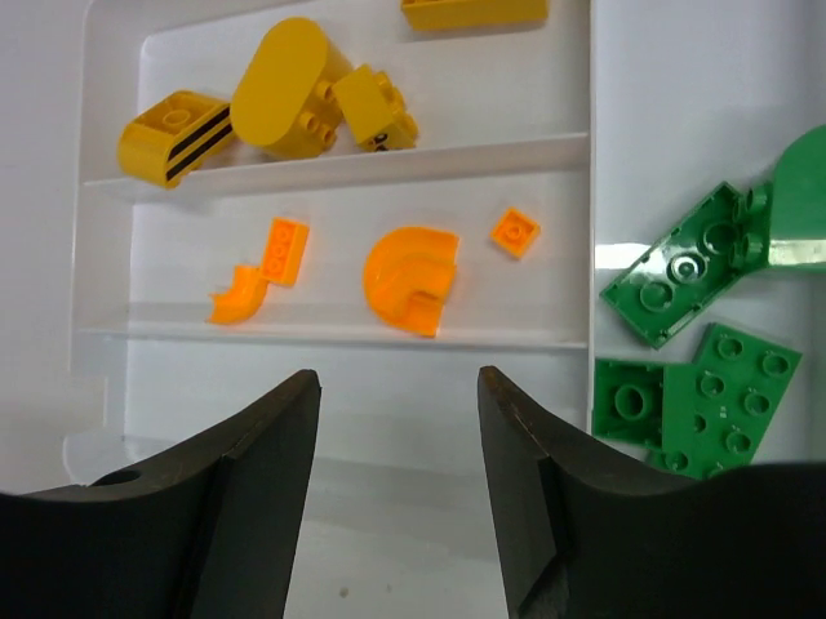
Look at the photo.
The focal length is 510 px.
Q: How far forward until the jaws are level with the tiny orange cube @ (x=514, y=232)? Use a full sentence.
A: The gripper's remaining advance to be level with the tiny orange cube @ (x=514, y=232) is 8.8 centimeters.
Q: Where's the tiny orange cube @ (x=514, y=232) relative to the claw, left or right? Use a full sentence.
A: Relative to the end effector, the tiny orange cube @ (x=514, y=232) falls on the right.
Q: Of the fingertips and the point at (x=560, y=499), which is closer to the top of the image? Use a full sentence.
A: The fingertips are closer to the top edge than the point at (x=560, y=499).
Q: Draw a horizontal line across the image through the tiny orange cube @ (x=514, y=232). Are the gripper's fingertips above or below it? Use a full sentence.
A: In the image, the gripper's fingertips are below the tiny orange cube @ (x=514, y=232).
